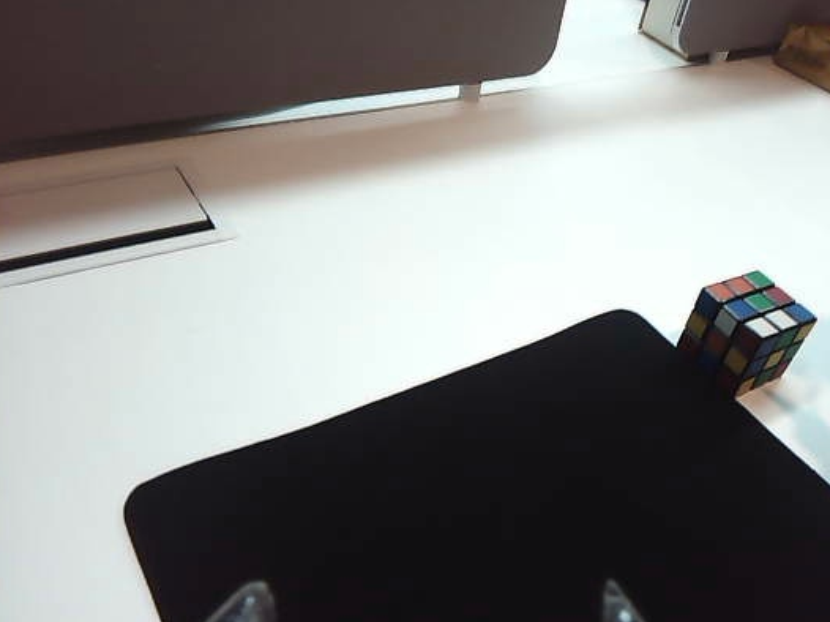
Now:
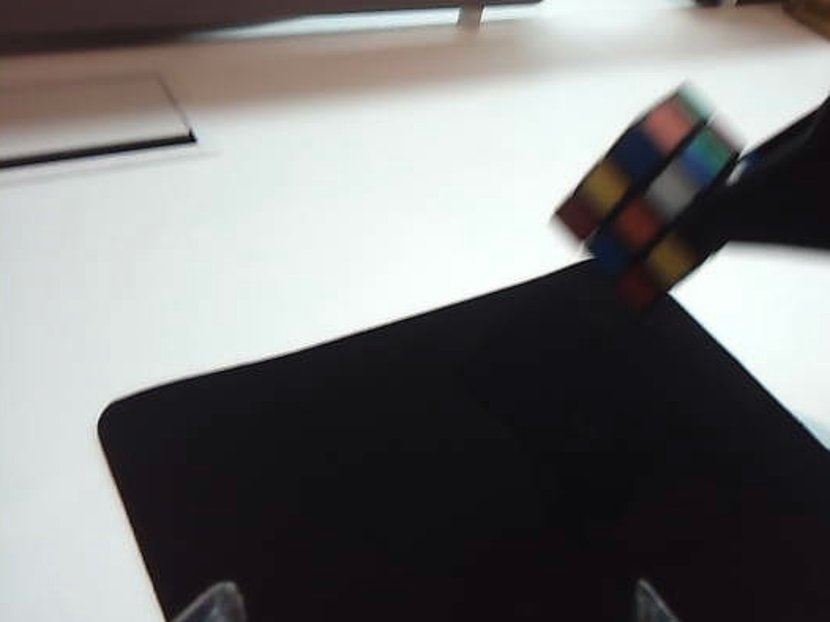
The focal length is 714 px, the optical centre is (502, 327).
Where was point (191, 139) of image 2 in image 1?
[209, 226]
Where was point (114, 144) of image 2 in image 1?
[136, 234]
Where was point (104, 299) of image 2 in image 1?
[129, 384]
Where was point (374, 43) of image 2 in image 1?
[380, 122]
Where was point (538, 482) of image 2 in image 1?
[553, 544]
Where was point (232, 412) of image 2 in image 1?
[252, 489]
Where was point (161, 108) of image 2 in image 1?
[180, 197]
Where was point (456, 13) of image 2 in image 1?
[456, 89]
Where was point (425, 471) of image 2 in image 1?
[440, 538]
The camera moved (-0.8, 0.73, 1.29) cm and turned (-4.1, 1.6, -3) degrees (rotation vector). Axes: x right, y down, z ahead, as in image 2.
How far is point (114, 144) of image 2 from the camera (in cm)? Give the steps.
Same point in image 1: (136, 234)
Lens distortion: small
Corrected for the turn = (136, 234) rotated by (4.1, -1.6, 3) degrees = (112, 159)
Shift in y = 159 − 144 = 15 px
Pixels from centre = 159 − 327 = -168 px
Depth = (focal length × move down − pixels from centre × move ahead) / shift = (714 × 0.73 − (-168) × 1.29) / 15 = (521.22 − (-216.72)) / 15 = 737.94 / 15 = 49.2 cm
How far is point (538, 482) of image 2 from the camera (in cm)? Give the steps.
Same point in image 1: (553, 544)
Lens distortion: small
Corrected for the turn = (553, 544) rotated by (4.1, -1.6, 3) degrees = (522, 491)
Shift in x = 522 − 538 = -16 px
Pixels from centre = 522 − 502 = 20 px
Depth = (focal length × move right − pixels from centre × move ahead) / shift = (714 × (-0.8) − 20 × 1.29) / (-16) = (-571.2 − 25.8) / (-16) = -597 / (-16) = 37.3 cm
